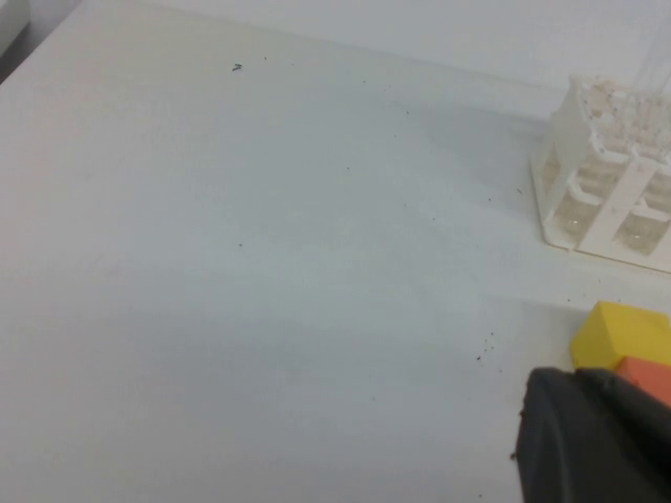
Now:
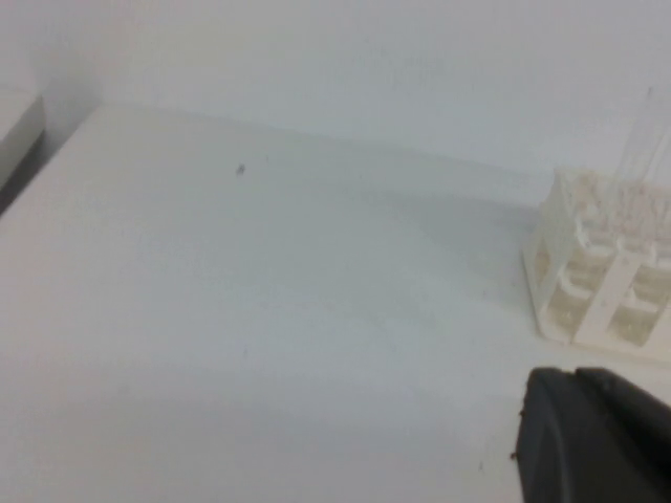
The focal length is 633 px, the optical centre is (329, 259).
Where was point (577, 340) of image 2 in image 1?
[582, 247]
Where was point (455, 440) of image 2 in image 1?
[458, 342]
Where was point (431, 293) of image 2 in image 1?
[435, 200]
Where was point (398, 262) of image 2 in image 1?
[403, 168]
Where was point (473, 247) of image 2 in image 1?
[479, 156]
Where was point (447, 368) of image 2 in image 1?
[450, 273]
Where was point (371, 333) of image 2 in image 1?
[375, 238]
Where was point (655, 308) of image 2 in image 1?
[666, 217]
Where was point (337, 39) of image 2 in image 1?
out of view
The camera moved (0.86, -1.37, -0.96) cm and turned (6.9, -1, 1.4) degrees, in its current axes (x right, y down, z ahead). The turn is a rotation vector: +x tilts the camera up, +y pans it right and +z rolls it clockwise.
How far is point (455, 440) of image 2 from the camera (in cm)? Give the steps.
Match in image 1: (458, 342)
Lens distortion: small
Corrected for the turn = (458, 342) rotated by (-6.9, 1, -1.4) degrees = (476, 418)
Parallax in y = 418 − 440 = -22 px
Pixels from centre = 418 − 259 = 159 px
Depth = (focal length × move down − pixels from centre × move ahead) ÷ parallax = (633 × (-1.37) − 159 × (-0.96)) ÷ (-22) = (-867.21 − (-152.64)) ÷ (-22) = -714.57 ÷ (-22) = 32.5 cm
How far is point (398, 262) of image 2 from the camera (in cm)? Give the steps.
Match in image 1: (403, 168)
Lens distortion: small
Corrected for the turn = (403, 168) rotated by (-6.9, 1, -1.4) degrees = (412, 243)
Parallax in y = 243 − 262 = -19 px
Pixels from centre = 243 − 259 = -16 px
Depth = (focal length × move down − pixels from centre × move ahead) ÷ parallax = (633 × (-1.37) − (-16) × (-0.96)) ÷ (-19) = (-867.21 − 15.36) ÷ (-19) = -882.57 ÷ (-19) = 46.5 cm
